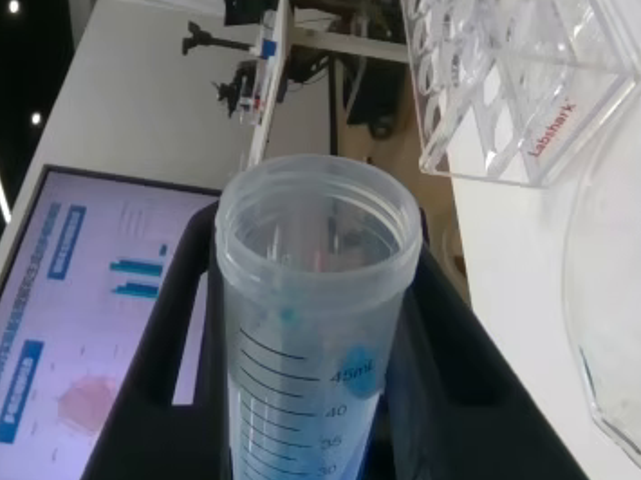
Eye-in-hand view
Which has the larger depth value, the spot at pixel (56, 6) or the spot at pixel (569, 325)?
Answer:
The spot at pixel (56, 6).
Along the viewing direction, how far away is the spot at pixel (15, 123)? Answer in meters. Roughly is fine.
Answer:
Approximately 5.0 m.
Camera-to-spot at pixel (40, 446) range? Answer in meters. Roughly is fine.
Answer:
Approximately 2.6 m.
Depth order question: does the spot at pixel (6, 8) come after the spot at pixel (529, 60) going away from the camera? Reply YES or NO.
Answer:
YES.
